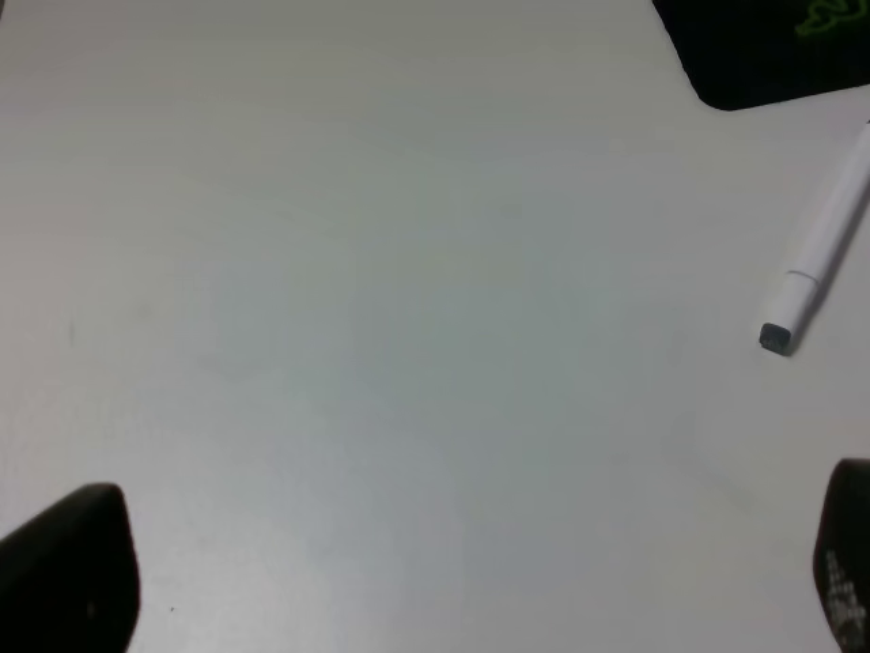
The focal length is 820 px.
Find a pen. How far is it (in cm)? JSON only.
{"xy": [823, 245], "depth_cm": 40.6}
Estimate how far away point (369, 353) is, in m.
0.391
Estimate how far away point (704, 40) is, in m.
0.484
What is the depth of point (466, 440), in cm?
36.4
